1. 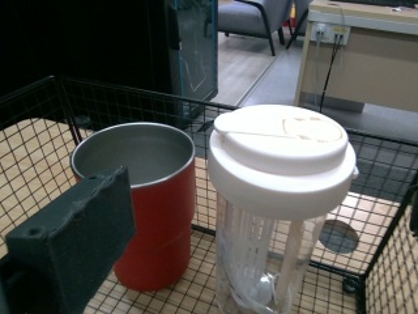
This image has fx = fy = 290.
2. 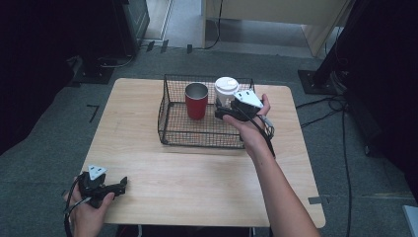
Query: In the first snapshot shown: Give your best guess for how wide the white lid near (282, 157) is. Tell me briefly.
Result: I'd put it at 7.8cm.
